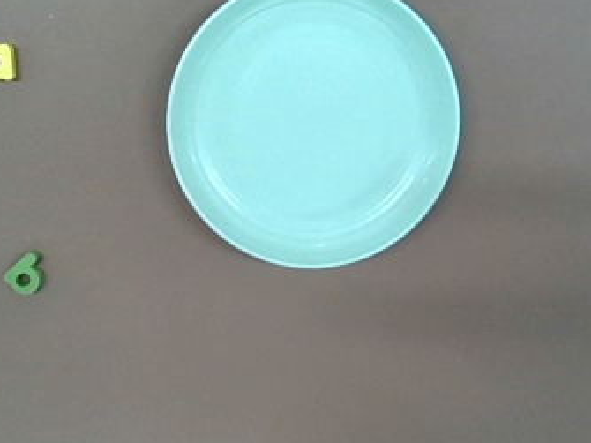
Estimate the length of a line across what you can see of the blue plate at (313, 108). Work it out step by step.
Actual size ~ 19.6 cm
Edges: (168, 120), (459, 120)
Apparent size = 459 - 168 = 291 px
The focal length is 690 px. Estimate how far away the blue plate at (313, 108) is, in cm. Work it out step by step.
Depth = focal length * actual size / apparent size = 690 * 19.6 / 291 = 46.5 cm
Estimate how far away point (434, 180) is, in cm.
47.6
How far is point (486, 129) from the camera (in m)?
0.486
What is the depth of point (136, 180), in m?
0.497
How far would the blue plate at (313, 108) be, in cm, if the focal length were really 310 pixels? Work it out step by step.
Depth = focal length * actual size / apparent size = 310 * 19.6 / 291 = 20.9 cm
